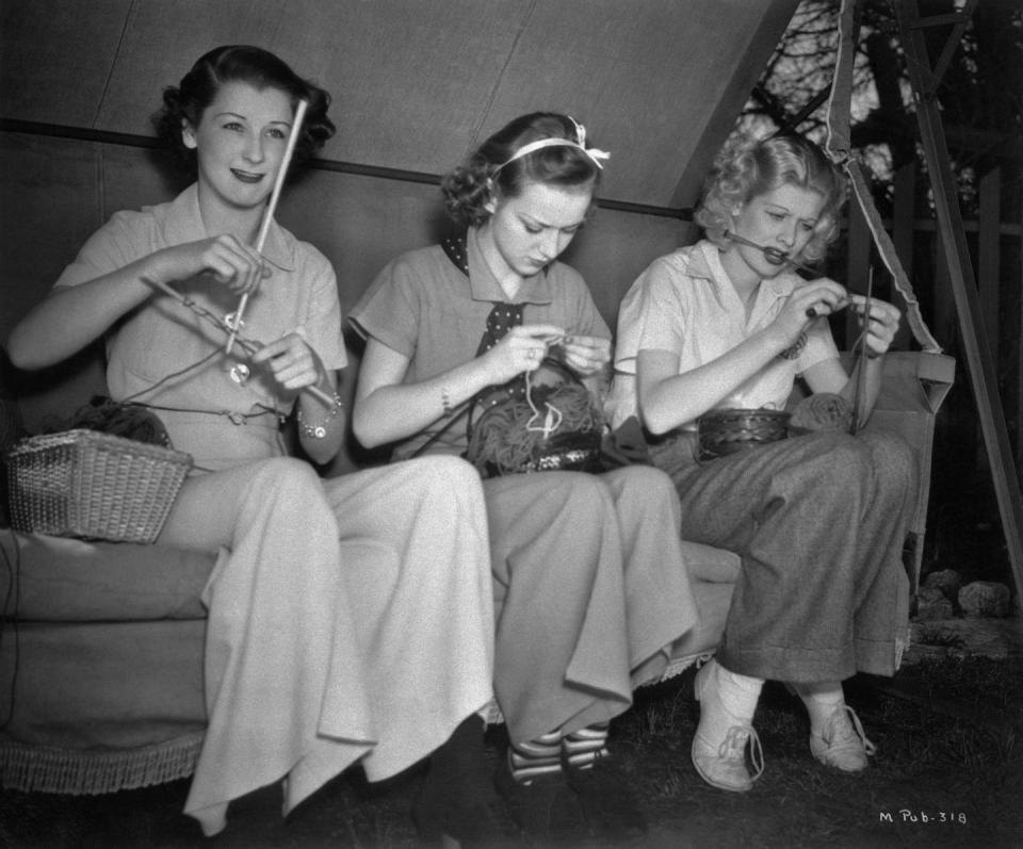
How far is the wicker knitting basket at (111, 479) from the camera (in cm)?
177.1
